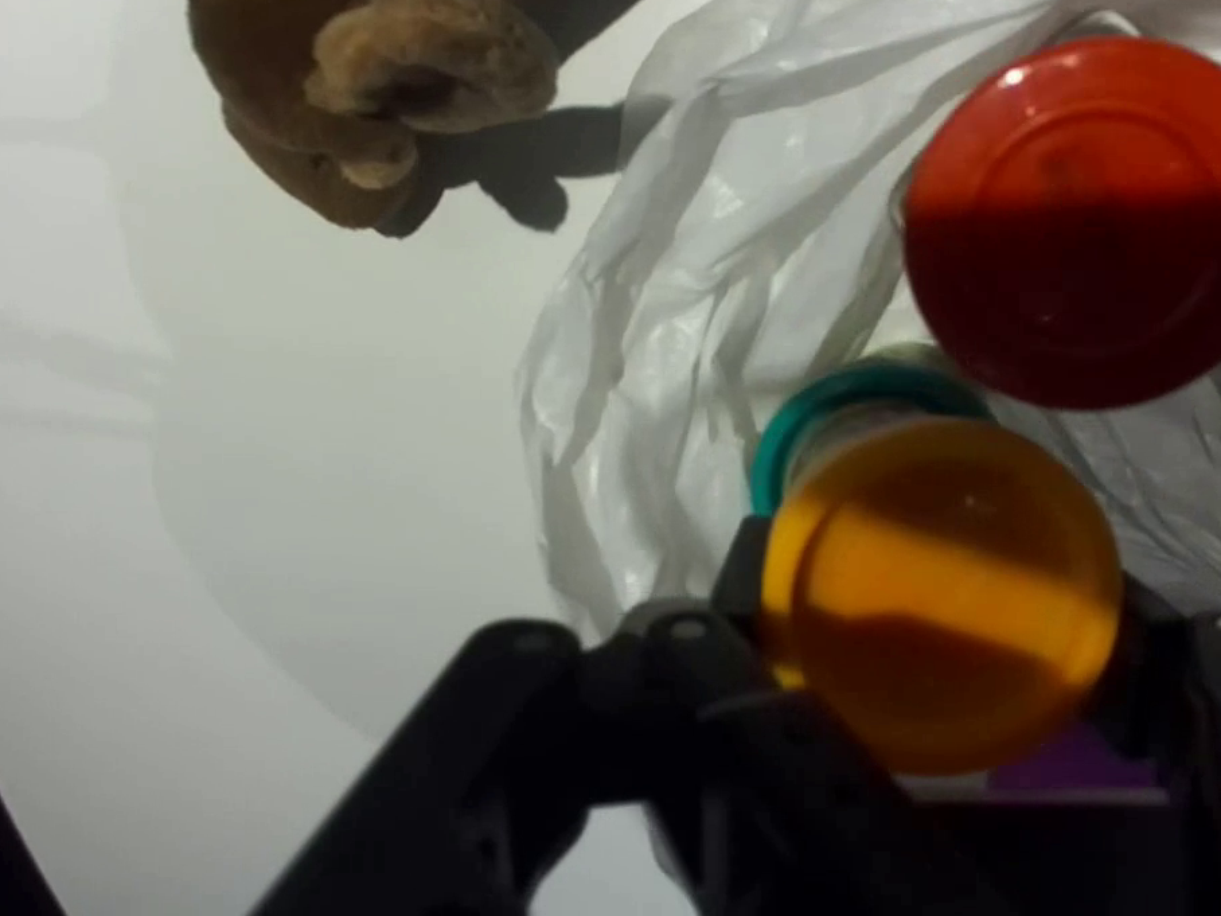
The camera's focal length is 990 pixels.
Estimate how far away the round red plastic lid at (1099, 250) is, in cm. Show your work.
Real span ≈ 4.3 cm
Edges: (1099, 38), (1099, 408)
Apparent span = 408 - 38 = 370 px
Depth = focal length · real span / apparent span = 990 · 4.3 / 370 = 11.5 cm
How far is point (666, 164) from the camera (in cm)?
19.1
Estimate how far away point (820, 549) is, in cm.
14.0
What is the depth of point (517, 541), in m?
0.29
